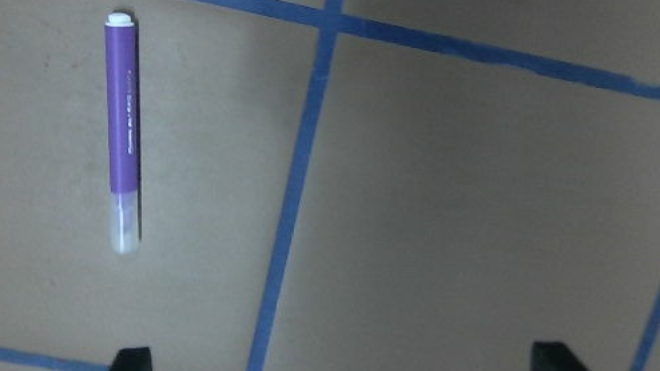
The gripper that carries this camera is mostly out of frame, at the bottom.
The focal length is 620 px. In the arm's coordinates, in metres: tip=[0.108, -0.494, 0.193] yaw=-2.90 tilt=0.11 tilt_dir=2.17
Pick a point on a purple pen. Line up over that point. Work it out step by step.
Purple pen: pixel (120, 32)
Going straight down, the gripper lands at: (299, 160)
Error right in the picture ≈ -0.094 m
Error up in the picture ≈ 0.076 m
Picture right, in the arm's axes = (cos(yaw), sin(yaw)) = (cos(-2.90), sin(-2.90)) = (-0.971, -0.239)
Picture up, in the arm's axes = (-sin(yaw), cos(yaw)) = (0.239, -0.971)
Move = error right × picture right + error up × picture up = -0.094 × (-0.971, -0.239) + 0.076 × (0.239, -0.971) = (0.109, -0.051) m
Goal = tip + move = (0.108, -0.494) + (0.109, -0.051) = (0.217, -0.545) m
Distance to move = √(0.109² + (-0.051)²) = 0.120 m
Lined up to begin with (within 0.02 m)? 0.120 ≥ 0.02, so no
